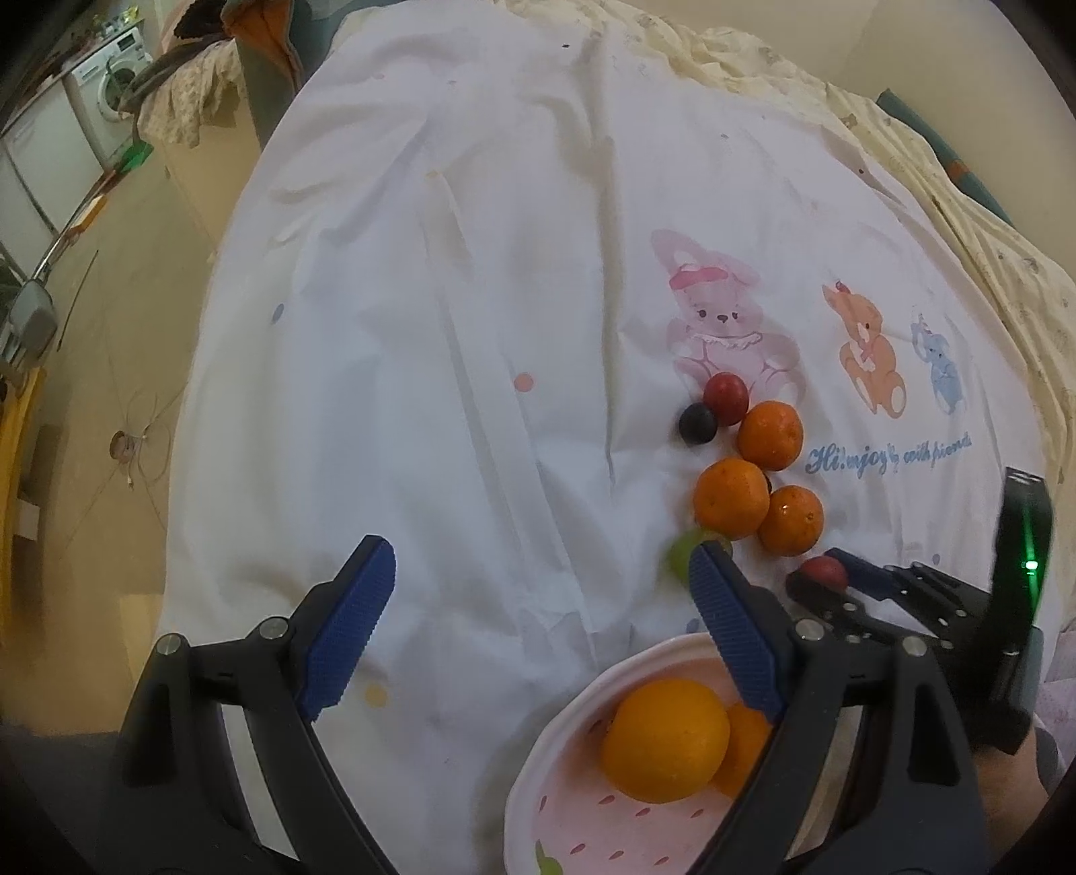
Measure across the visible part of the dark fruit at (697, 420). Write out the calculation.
True span ≈ 2.5 cm
Opposite edges: (697, 402), (697, 444)
Span in the image = 444 − 402 = 42 px
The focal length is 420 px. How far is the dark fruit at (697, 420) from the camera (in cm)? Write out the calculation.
Depth = focal length × true span / span in the image = 420 × 2.5 / 42 = 25.0 cm
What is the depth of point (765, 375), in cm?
26.0
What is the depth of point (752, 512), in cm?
19.6
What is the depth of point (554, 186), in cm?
27.2
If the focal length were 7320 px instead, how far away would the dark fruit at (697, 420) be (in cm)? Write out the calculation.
Depth = focal length × true span / span in the image = 7320 × 2.5 / 42 = 435.7 cm
